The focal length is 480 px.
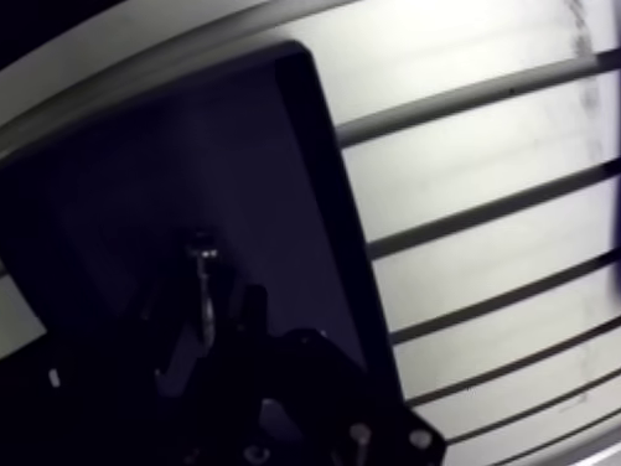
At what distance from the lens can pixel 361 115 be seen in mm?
166

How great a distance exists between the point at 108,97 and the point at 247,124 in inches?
2.13

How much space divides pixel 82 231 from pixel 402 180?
0.126 m

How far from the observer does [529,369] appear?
0.239 m

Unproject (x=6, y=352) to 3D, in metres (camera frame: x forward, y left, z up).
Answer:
(0.203, 0.156, -0.061)

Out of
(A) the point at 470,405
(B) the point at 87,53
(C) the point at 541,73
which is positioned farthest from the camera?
(A) the point at 470,405

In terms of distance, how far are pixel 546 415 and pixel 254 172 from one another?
9.42 inches

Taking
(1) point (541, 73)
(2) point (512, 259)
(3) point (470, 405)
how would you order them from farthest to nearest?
(3) point (470, 405), (2) point (512, 259), (1) point (541, 73)

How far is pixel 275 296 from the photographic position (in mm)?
191

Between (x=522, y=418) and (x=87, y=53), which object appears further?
(x=522, y=418)

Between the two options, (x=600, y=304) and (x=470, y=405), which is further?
(x=470, y=405)

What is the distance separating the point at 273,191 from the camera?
17.0cm

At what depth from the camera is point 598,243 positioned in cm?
20.2

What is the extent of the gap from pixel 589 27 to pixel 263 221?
153mm

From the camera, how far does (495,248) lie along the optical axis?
0.650 ft

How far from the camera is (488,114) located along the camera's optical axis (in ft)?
0.556

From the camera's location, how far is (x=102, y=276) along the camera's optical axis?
0.181 metres

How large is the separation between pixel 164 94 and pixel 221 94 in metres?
0.021

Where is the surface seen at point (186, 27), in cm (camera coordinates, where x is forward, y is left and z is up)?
(14.6, 4.1, 7.0)

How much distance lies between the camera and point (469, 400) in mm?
244

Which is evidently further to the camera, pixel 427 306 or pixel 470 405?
pixel 470 405

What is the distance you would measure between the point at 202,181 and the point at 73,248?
6.2 centimetres

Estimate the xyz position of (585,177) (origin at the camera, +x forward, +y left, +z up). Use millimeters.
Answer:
(190, -126, 26)
